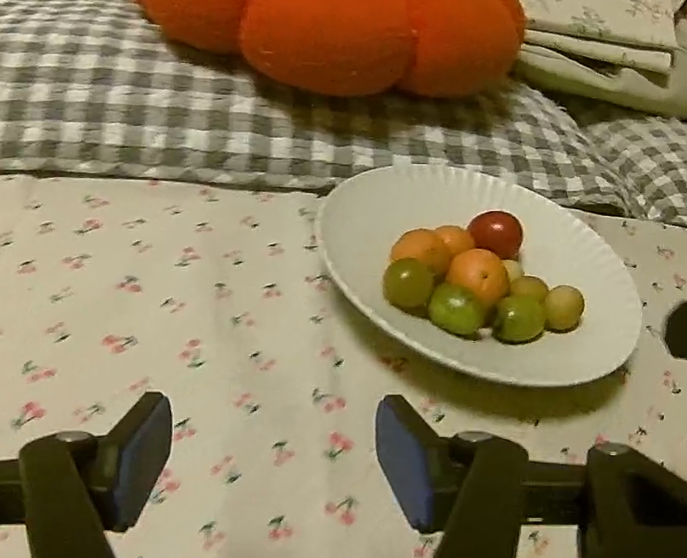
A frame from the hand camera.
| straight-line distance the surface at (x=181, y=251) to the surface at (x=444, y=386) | 17.9 centimeters |
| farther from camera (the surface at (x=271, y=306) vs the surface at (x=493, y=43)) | the surface at (x=493, y=43) |
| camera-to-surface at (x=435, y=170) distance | 46.1 centimeters |
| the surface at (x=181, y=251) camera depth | 38.6 centimeters |
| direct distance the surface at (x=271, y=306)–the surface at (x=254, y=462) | 11.0 centimeters |
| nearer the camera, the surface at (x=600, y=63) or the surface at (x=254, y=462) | the surface at (x=254, y=462) |
